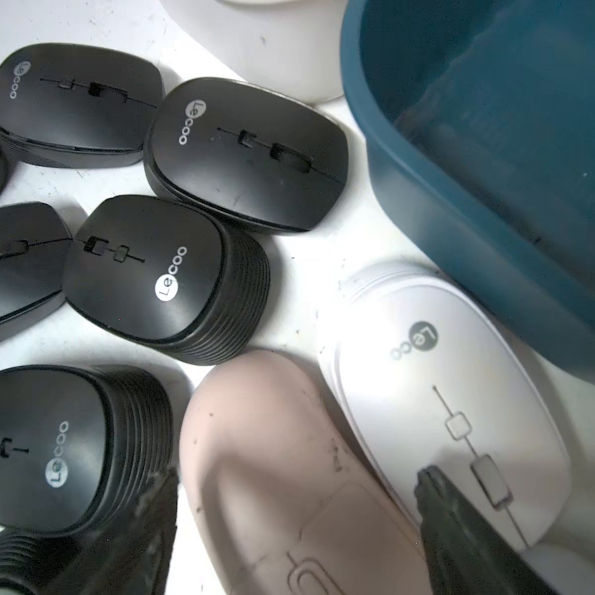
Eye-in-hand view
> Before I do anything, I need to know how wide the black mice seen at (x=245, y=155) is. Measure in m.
I'd say 0.055 m.
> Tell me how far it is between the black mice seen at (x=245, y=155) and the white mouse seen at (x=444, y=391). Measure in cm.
Roughly 11.0 cm in a straight line.
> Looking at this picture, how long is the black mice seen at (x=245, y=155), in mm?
I'd guess 87 mm.
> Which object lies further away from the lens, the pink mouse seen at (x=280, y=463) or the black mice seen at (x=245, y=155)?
The more distant is the black mice.
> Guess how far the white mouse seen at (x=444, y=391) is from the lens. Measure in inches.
The white mouse seen at (x=444, y=391) sits about 4.1 in away.
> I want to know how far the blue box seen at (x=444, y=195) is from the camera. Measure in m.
Its depth is about 0.078 m.
